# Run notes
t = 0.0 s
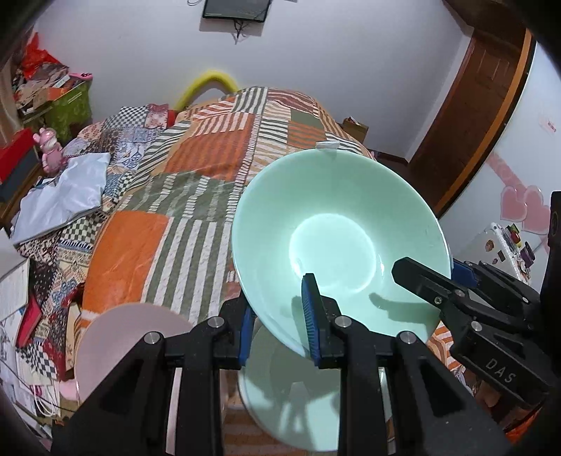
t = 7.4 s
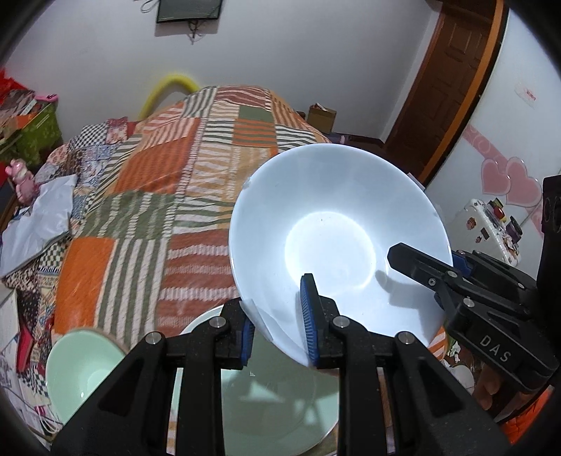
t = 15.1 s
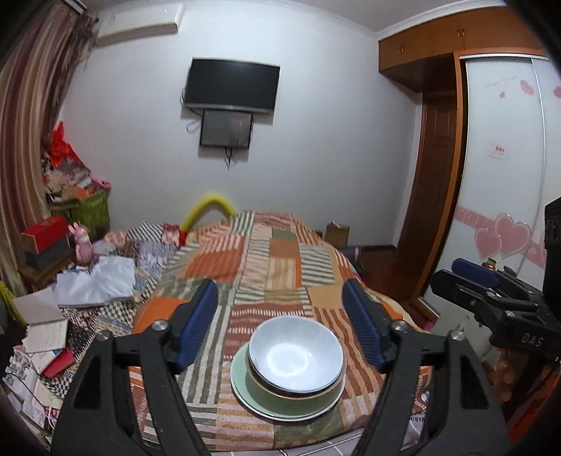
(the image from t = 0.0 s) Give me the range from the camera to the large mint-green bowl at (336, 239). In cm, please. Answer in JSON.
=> {"answer_cm": 15.6}
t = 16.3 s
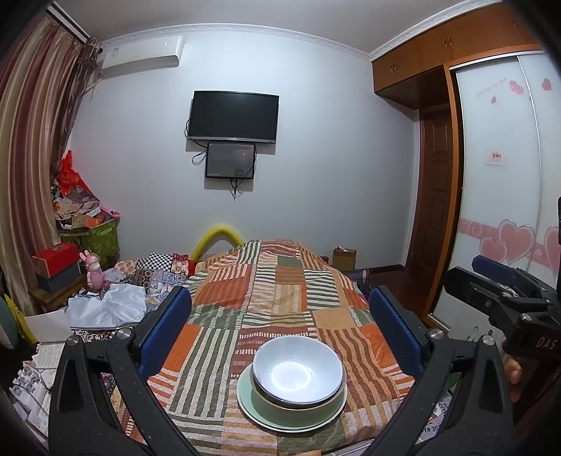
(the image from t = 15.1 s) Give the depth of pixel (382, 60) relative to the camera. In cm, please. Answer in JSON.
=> {"answer_cm": 156.6}
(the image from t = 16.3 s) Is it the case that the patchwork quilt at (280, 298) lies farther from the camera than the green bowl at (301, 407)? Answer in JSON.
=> {"answer": true}
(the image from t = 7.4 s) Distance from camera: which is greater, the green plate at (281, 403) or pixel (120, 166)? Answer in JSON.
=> {"answer": "pixel (120, 166)"}
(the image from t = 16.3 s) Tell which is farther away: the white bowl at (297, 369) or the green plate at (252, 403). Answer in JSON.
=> {"answer": "white bowl"}
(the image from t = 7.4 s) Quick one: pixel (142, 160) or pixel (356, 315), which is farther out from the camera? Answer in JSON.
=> {"answer": "pixel (142, 160)"}
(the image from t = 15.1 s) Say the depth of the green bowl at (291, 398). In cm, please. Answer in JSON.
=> {"answer_cm": 21.1}
